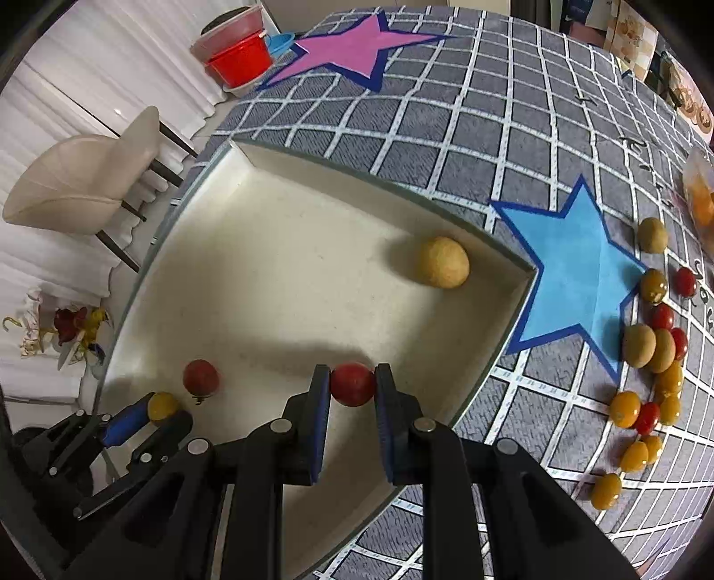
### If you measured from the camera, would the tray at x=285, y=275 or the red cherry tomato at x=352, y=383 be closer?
the red cherry tomato

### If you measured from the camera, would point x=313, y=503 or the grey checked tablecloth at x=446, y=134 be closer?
point x=313, y=503

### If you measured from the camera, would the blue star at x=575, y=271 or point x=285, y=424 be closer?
point x=285, y=424

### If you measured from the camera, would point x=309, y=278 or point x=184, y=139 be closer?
point x=309, y=278

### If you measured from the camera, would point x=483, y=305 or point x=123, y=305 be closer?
point x=483, y=305

